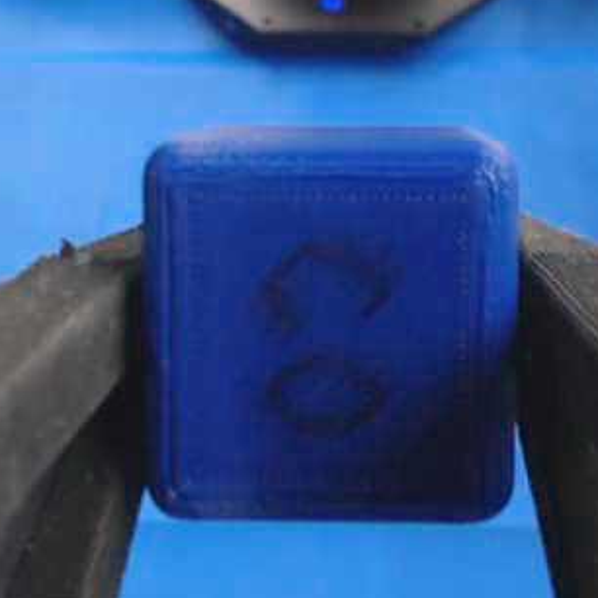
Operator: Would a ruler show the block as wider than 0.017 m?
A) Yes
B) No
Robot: A
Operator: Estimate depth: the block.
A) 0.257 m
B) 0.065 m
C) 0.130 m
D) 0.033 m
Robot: C
